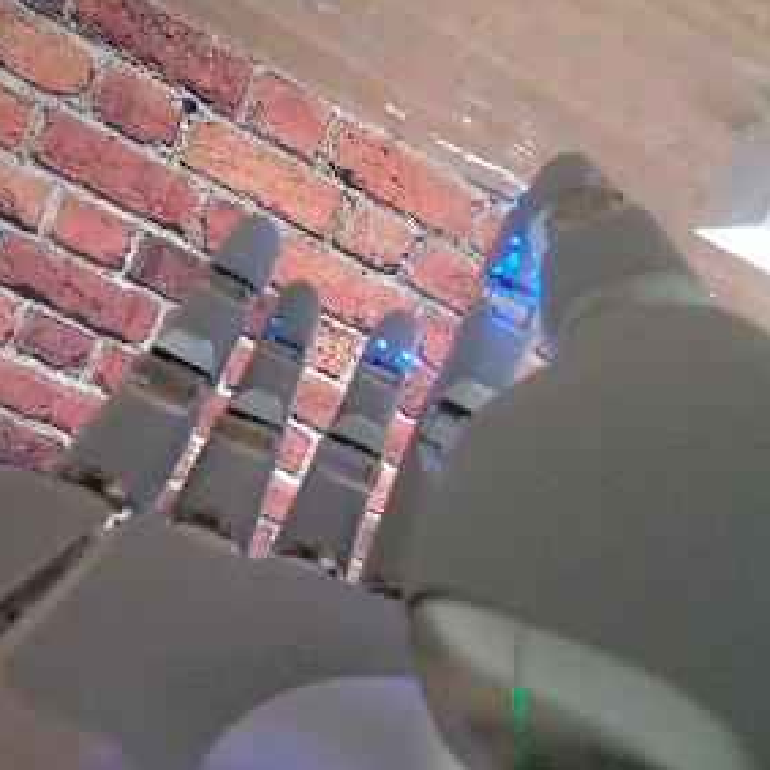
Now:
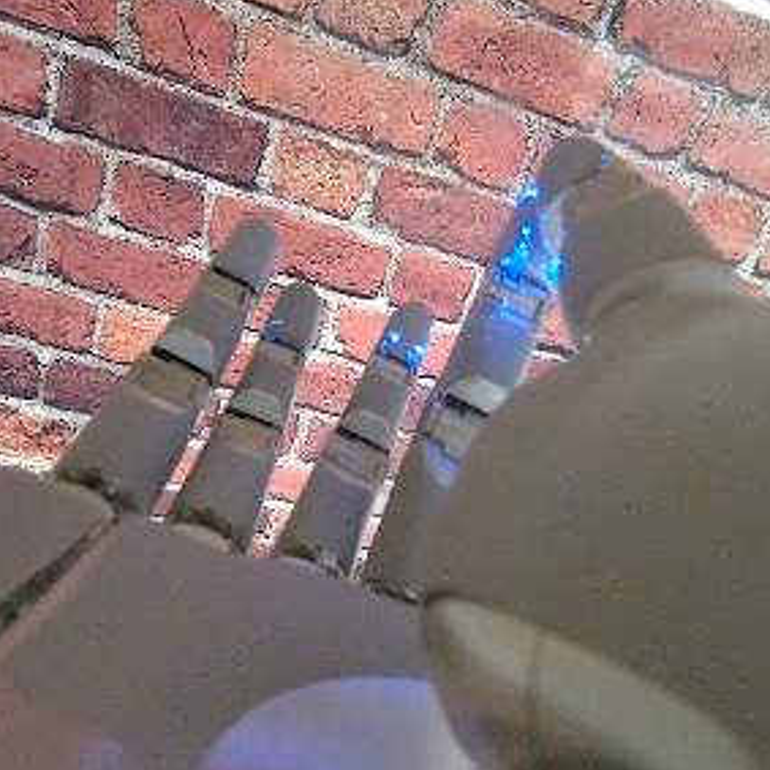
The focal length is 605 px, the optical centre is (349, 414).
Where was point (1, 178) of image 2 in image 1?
[74, 306]
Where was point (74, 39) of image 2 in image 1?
[157, 223]
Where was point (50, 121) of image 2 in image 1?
[124, 273]
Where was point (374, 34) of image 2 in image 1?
[373, 256]
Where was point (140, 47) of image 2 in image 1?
[204, 236]
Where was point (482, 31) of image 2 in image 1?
[451, 268]
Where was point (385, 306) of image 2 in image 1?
hidden
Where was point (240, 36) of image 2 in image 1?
[276, 242]
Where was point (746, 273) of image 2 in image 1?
hidden
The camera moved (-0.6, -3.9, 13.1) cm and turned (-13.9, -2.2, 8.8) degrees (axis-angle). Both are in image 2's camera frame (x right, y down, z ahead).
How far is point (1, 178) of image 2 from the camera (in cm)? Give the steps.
Same point in image 1: (74, 306)
Lens distortion: small, but non-square pixels can throw off triangulation
Depth ≈ 55.4 cm
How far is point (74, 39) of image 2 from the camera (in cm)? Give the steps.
Same point in image 1: (157, 223)
Lens distortion: small, but non-square pixels can throw off triangulation
Depth ≈ 51.2 cm
